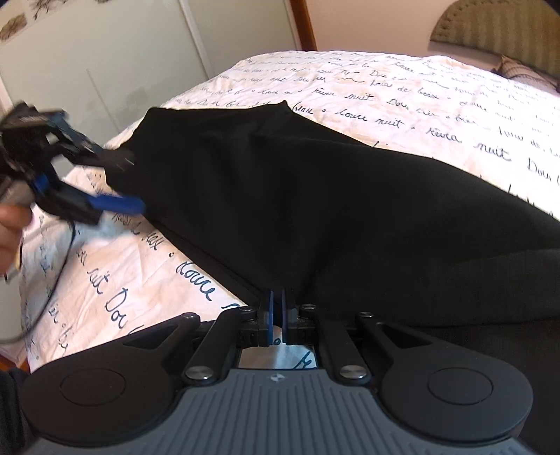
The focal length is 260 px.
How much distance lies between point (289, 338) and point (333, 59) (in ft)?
2.13

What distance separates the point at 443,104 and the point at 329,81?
0.673ft

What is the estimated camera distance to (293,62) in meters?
0.56

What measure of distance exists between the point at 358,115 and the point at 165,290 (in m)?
0.28

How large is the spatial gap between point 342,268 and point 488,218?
4.52 inches

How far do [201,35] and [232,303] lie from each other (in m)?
1.23

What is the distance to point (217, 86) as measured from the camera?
53.3 centimetres

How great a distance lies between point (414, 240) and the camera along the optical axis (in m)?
0.16

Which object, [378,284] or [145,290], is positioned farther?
[145,290]

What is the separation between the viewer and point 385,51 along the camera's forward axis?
114.6 centimetres

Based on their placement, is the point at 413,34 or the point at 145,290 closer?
the point at 145,290

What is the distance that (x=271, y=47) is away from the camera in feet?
4.04

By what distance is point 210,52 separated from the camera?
3.132 ft

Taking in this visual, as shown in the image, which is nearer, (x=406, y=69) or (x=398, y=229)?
(x=398, y=229)

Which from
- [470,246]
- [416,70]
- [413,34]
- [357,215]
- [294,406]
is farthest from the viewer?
[413,34]

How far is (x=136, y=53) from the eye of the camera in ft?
2.35

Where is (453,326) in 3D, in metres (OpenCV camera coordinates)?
(0.093, 0.048, 0.112)

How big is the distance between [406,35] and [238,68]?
107.5cm

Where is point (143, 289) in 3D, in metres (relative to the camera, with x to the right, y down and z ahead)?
(-0.113, 0.044, 0.192)

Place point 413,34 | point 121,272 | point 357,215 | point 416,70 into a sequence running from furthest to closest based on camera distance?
point 413,34 > point 416,70 > point 121,272 > point 357,215

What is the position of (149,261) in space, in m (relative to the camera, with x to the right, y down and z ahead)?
(-0.118, 0.022, 0.215)

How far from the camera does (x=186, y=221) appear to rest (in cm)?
23.7

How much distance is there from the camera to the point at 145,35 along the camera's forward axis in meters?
0.70
